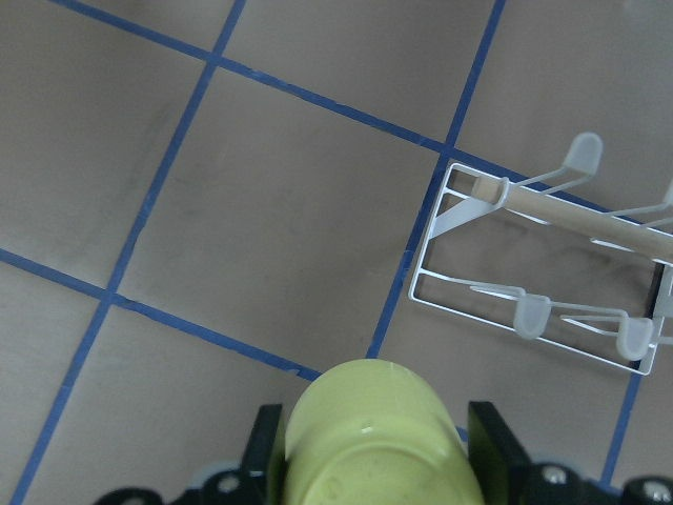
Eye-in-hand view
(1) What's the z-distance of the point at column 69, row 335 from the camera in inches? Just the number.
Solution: 16.9
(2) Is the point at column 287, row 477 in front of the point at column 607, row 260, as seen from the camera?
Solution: Yes
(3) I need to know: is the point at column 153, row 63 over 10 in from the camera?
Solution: Yes
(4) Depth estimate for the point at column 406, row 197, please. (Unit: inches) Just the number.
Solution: 17.9
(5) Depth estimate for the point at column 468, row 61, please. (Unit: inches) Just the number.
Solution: 18.5
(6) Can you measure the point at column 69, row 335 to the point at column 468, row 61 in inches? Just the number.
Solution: 17.5
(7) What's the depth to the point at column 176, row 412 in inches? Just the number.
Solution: 16.8
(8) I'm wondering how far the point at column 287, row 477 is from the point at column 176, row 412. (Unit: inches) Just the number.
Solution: 12.6
